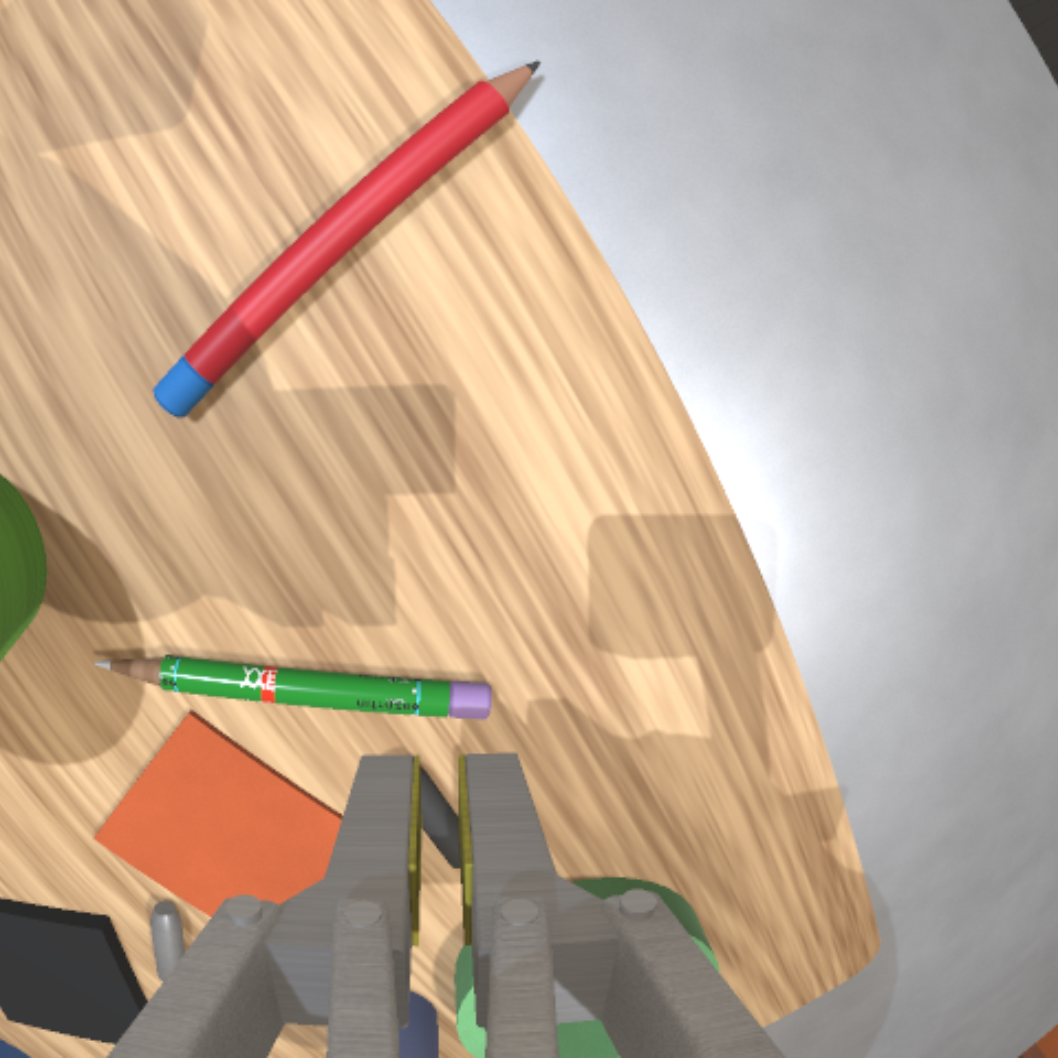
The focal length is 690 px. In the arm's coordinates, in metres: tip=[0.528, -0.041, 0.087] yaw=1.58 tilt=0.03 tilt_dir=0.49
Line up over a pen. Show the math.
Pen: pixel (309, 686)
Where the gripper would land: (434, 647)
Gap right in the picture ~ -0.034 m
Gap up in the picture ~ -0.007 m
Picture right, in the arm's axes = (cos(yaw), sin(yaw)) = (cos(1.58), sin(1.58)) = (-0.009, 1.000)
Picture up, in the arm's axes = (-sin(yaw), cos(yaw)) = (-1.000, -0.009)
Move = gap right * picture right + gap up * picture up = -0.034 * (-0.009, 1.000) + (-0.007) * (-1.000, -0.009) = (0.007, -0.034) m
Goal = tip + move = (0.528, -0.041) + (0.007, -0.034) = (0.535, -0.075) m
Length of the move = sqrt(0.007**2 + (-0.034)**2) = 0.035 m
Already lined up (within 0.02 m)? 0.035 >= 0.02, so no
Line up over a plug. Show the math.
Plug: pixel (439, 821)
Where the gripper would land: (434, 647)
Gap right in the picture ~ 0.001 m
Gap up in the picture ~ -0.052 m
Picture right, in the arm's axes = (cos(yaw), sin(yaw)) = (cos(1.58), sin(1.58)) = (-0.009, 1.000)
Picture up, in the arm's axes = (-sin(yaw), cos(yaw)) = (-1.000, -0.009)
Move = gap right * picture right + gap up * picture up = 0.001 * (-0.009, 1.000) + (-0.052) * (-1.000, -0.009) = (0.052, 0.001) m
Goal = tip + move = (0.528, -0.041) + (0.052, 0.001) = (0.580, -0.040) m
Length of the move = sqrt(0.052**2 + 0.001**2) = 0.052 m
Already lined up (within 0.02 m)? 0.052 >= 0.02, so no
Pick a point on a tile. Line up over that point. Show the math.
Tile: pixel (221, 823)
Where the gripper would land: (434, 647)
Gap right in the picture ~ -0.069 m
Gap up in the picture ~ -0.061 m
Picture right, in the arm's axes = (cos(yaw), sin(yaw)) = (cos(1.58), sin(1.58)) = (-0.009, 1.000)
Picture up, in the arm's axes = (-sin(yaw), cos(yaw)) = (-1.000, -0.009)
Move = gap right * picture right + gap up * picture up = -0.069 * (-0.009, 1.000) + (-0.061) * (-1.000, -0.009) = (0.062, -0.068) m
Goal = tip + move = (0.528, -0.041) + (0.062, -0.068) = (0.590, -0.109) m
Length of the move = sqrt(0.062**2 + (-0.068)**2) = 0.092 m
Already lined up (within 0.02 m)? 0.092 >= 0.02, so no
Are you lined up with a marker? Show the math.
Marker: pixel (336, 236)
Where the gripper would land: (434, 647)
Gap right in the picture ~ -0.022 m
Gap up in the picture ~ 0.107 m
Picture right, in the arm's axes = (cos(yaw), sin(yaw)) = (cos(1.58), sin(1.58)) = (-0.009, 1.000)
Picture up, in the arm's axes = (-sin(yaw), cos(yaw)) = (-1.000, -0.009)
Move = gap right * picture right + gap up * picture up = -0.022 * (-0.009, 1.000) + 0.107 * (-1.000, -0.009) = (-0.107, -0.023) m
Goal = tip + move = (0.528, -0.041) + (-0.107, -0.023) = (0.421, -0.064) m
Length of the move = sqrt((-0.107)**2 + (-0.023)**2) = 0.109 m
Lined up (within 0.02 m)? 0.109 >= 0.02, so no
